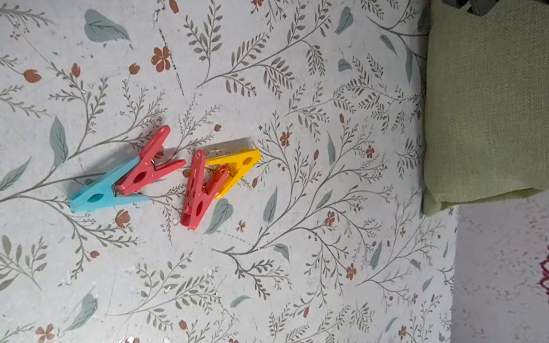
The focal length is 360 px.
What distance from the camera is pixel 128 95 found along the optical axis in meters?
0.232

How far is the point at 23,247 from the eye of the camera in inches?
7.18

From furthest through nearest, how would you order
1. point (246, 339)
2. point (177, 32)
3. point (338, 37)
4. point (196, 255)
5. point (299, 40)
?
point (338, 37)
point (299, 40)
point (246, 339)
point (196, 255)
point (177, 32)

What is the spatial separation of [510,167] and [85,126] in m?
0.461

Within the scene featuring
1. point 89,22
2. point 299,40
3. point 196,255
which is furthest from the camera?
point 299,40

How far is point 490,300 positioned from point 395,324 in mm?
231

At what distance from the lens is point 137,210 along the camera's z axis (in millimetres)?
241

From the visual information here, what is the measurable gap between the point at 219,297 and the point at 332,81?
0.229m

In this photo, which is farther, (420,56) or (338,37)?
(420,56)

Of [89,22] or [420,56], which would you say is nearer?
[89,22]

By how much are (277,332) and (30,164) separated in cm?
27.8

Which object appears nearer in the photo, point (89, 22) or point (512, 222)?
point (89, 22)

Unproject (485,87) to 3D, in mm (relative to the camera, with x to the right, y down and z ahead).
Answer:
(204, -78, 470)

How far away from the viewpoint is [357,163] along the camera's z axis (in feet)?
1.446

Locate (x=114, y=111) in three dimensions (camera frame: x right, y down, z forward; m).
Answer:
(-0.106, -0.039, 0.225)

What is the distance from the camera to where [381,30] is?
45.4cm

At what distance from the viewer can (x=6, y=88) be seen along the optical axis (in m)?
0.174

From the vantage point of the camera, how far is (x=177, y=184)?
266mm

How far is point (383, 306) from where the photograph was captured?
1.680 ft

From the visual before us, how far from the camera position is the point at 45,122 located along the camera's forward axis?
0.191m

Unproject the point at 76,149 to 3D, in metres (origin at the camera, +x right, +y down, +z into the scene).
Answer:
(-0.125, -0.015, 0.206)

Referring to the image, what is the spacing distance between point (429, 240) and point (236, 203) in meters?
0.366

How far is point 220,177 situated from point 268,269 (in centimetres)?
11.1
